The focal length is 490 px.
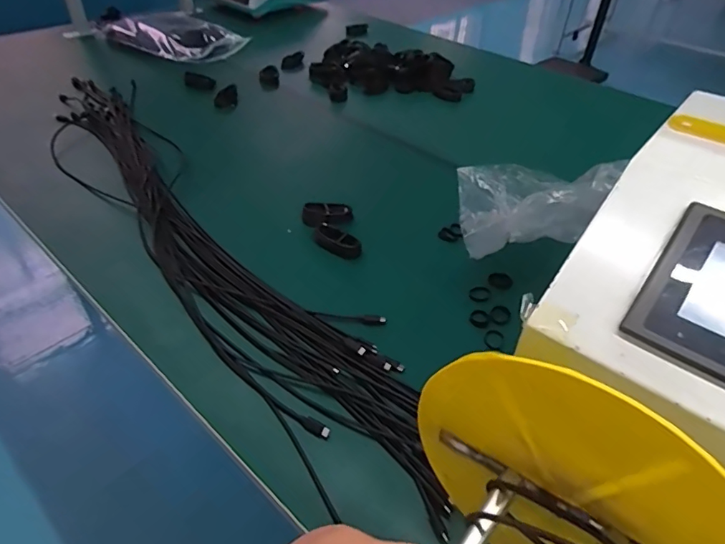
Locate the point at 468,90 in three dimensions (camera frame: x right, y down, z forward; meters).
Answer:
(0.242, -0.411, 1.102)

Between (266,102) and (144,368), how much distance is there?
85.9 centimetres

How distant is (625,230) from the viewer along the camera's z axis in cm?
30.3

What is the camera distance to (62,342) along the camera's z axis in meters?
1.328

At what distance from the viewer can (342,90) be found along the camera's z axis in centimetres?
105.9

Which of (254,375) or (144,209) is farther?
(144,209)

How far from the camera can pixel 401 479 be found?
46.8 centimetres

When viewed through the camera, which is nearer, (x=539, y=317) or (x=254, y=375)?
(x=539, y=317)

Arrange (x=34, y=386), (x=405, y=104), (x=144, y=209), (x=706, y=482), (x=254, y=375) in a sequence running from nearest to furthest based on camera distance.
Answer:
(x=706, y=482) → (x=254, y=375) → (x=144, y=209) → (x=405, y=104) → (x=34, y=386)

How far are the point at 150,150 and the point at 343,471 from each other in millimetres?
591

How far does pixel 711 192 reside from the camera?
30.1 cm

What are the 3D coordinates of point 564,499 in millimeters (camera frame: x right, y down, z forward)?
(114, 128, 274)

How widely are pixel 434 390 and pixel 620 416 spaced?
11.3 centimetres

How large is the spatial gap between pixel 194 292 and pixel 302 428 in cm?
23.4

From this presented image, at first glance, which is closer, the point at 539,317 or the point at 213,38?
the point at 539,317

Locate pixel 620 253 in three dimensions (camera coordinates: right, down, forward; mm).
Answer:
(158, -11, 297)

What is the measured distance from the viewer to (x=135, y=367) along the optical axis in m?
1.408

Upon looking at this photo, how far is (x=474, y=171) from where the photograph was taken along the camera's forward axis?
82.3 cm

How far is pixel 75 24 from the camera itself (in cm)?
114.9

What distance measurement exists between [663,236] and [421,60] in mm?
955

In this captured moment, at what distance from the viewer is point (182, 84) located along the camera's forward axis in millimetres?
1005

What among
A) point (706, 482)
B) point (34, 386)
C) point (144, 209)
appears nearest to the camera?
point (706, 482)

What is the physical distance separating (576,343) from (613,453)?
0.064 m
